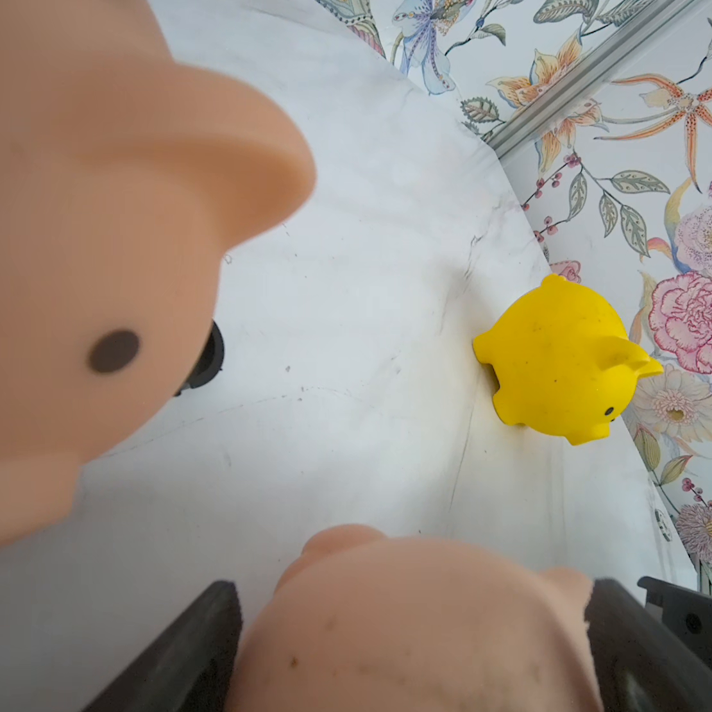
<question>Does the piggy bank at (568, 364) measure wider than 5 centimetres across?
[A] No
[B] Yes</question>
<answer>[B]</answer>
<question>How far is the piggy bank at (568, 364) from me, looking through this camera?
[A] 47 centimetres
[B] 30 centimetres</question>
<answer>[B]</answer>
